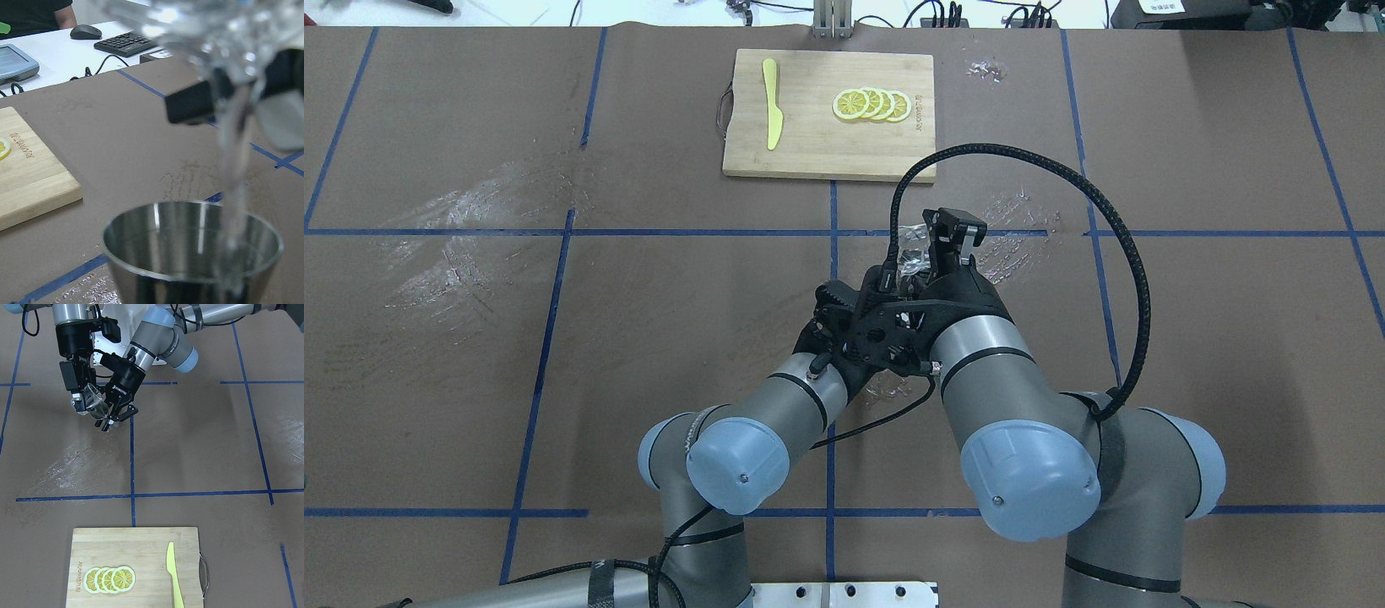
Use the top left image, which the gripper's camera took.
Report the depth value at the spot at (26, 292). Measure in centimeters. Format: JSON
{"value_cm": 30.9}

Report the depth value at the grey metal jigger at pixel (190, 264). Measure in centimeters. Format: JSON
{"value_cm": 20.8}

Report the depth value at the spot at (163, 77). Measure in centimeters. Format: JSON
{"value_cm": 71.2}

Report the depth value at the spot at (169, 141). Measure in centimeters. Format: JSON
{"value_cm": 51.6}

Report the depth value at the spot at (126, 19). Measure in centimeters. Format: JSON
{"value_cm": 9.7}

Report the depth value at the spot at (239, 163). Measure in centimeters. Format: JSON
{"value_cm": 11.7}

